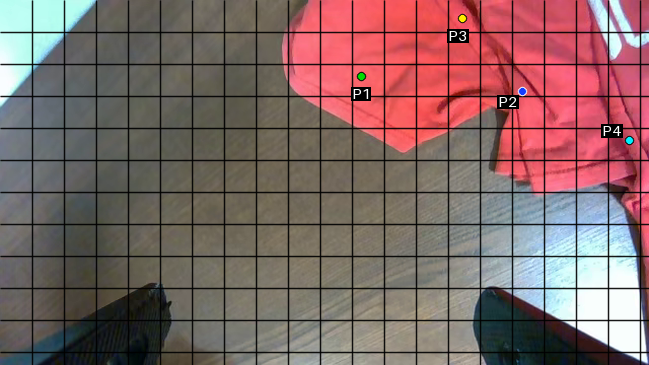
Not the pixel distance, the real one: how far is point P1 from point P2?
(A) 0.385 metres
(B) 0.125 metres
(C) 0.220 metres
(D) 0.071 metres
(B)

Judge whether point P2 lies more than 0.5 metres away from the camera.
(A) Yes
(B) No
(B)

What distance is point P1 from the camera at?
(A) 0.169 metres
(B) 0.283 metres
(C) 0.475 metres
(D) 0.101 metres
(B)

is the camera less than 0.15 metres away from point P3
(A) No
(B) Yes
(A)

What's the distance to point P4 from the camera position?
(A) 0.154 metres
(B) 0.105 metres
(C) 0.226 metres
(C)

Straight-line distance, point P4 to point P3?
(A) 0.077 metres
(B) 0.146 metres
(B)

